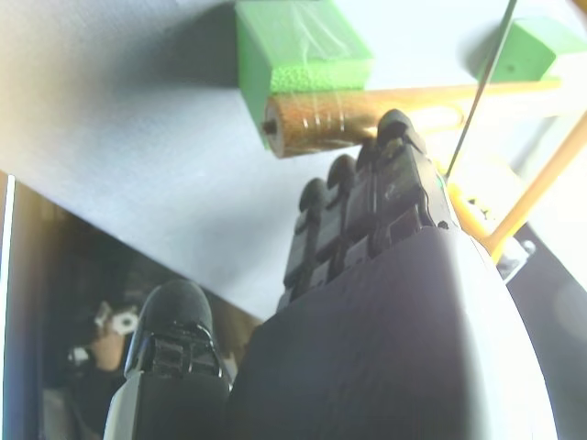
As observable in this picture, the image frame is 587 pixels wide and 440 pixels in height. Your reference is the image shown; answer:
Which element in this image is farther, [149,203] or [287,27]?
[149,203]

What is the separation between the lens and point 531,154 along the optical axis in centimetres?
48.8

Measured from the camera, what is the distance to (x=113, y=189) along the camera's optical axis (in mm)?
236

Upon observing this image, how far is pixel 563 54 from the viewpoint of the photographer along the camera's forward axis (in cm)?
24.3

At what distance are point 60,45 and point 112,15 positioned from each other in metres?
0.03

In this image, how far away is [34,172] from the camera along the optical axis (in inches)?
7.80

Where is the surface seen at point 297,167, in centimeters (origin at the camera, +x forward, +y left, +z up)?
(30.6, 1.7, 6.8)

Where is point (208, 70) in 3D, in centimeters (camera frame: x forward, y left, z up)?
(19.7, 6.9, 10.8)

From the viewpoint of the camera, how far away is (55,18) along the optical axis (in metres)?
0.14

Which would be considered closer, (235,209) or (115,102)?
(115,102)

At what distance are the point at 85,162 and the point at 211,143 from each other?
0.09 metres

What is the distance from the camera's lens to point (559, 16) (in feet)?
0.93

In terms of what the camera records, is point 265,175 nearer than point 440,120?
No

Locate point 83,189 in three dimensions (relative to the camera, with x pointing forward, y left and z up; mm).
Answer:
(224, 172, 34)

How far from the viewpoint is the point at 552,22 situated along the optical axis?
274 mm

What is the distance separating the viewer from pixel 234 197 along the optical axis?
0.995 ft

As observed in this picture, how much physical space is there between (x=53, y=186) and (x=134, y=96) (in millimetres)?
91

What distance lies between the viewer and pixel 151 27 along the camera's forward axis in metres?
0.17

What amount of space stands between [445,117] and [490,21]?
164 mm

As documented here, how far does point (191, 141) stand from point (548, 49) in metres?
0.30

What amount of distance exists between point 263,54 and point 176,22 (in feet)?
0.21
